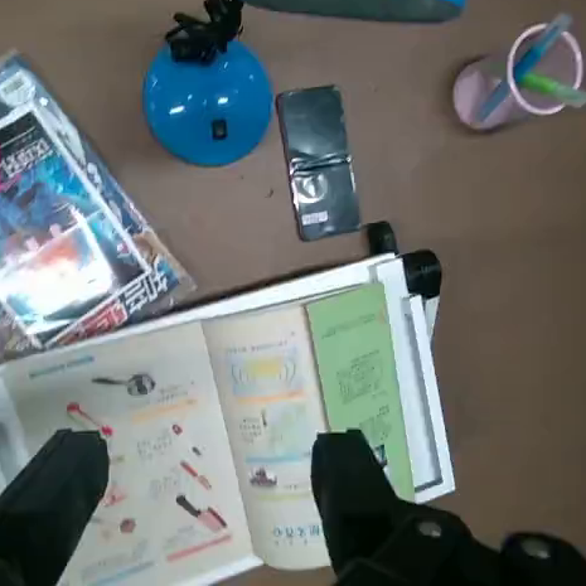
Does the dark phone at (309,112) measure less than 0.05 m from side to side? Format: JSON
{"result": false}

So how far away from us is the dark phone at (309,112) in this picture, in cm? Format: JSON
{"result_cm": 54.8}

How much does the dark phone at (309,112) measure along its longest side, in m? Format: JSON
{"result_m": 0.167}

